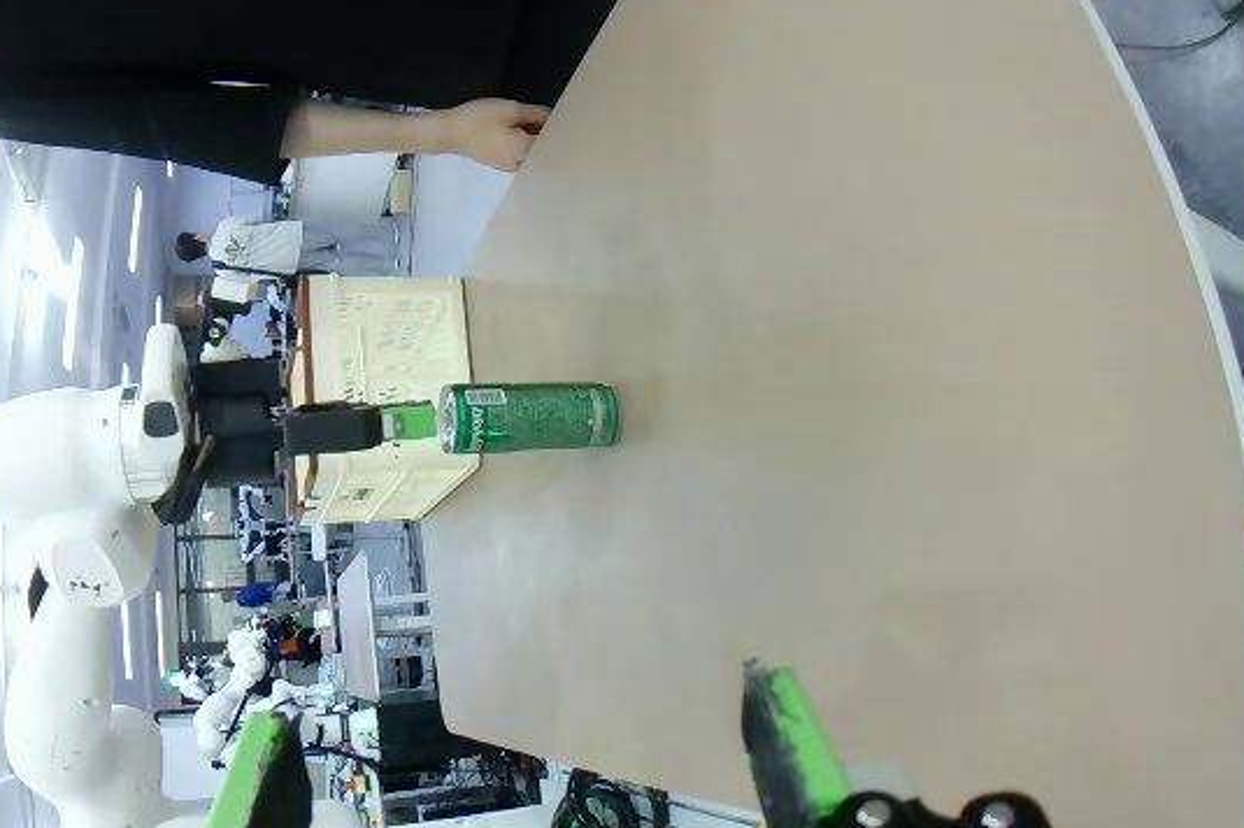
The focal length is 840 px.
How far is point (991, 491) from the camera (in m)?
0.321
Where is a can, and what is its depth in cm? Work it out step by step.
Location: (528, 417)
Edge pixels: (437, 419), (619, 415)
Size in pixels = √((619 − 437)² + (419 − 415)²) = 182 px
Actual size ≈ 13.9 cm
Distance from the camera = focal length × actual size / size in pixels = 840 × 13.9 / 182 = 64.2 cm
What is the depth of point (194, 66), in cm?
72.8
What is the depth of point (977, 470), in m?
0.328
